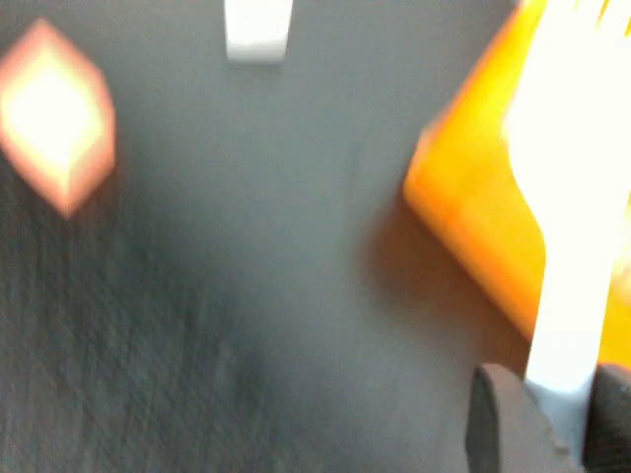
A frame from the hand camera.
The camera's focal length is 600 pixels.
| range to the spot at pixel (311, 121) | 327 mm |
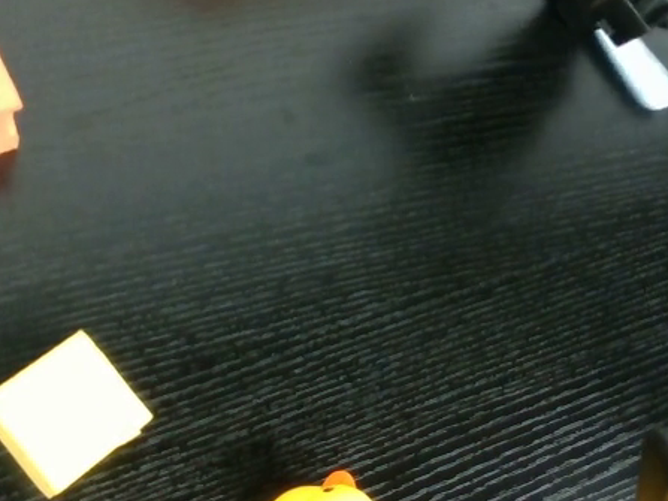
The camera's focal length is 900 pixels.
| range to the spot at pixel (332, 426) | 345 mm |
